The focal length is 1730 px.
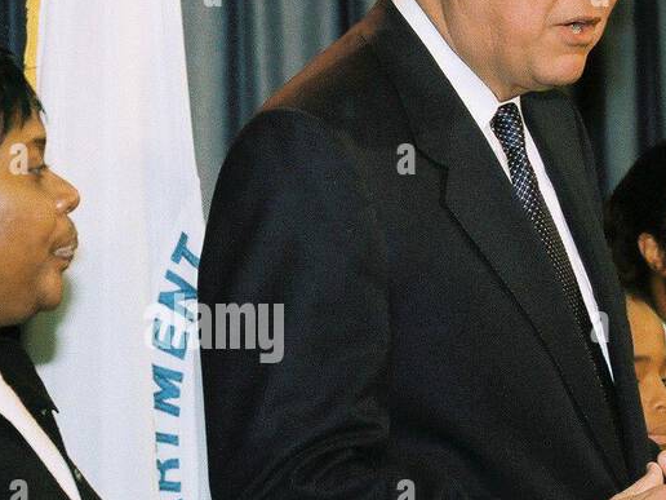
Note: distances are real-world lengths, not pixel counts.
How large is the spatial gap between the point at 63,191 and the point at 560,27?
0.77 m

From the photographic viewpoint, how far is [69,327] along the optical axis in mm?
3631

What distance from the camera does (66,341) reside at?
3.62m

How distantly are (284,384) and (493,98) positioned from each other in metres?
0.62

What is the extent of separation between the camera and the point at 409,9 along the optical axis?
8.69ft

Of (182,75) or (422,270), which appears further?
(182,75)

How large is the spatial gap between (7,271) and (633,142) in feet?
10.1

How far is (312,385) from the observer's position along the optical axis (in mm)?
2225

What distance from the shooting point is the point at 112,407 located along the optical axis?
12.0 ft

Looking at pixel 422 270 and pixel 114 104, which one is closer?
pixel 422 270

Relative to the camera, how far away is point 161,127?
378 cm

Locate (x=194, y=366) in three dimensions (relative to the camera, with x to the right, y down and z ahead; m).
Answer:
(-0.30, 0.25, 3.75)

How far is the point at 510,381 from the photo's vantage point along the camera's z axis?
234cm

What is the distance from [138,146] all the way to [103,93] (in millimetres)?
136

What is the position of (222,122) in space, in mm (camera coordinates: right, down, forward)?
(-261, -300, 4107)

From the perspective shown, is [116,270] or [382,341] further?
[116,270]

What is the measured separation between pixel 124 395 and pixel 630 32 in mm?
2063

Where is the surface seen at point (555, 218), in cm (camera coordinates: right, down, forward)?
(34, -5, 266)

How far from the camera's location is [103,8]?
12.2 ft

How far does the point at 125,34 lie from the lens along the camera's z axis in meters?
3.73

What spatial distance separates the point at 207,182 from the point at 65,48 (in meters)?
0.54
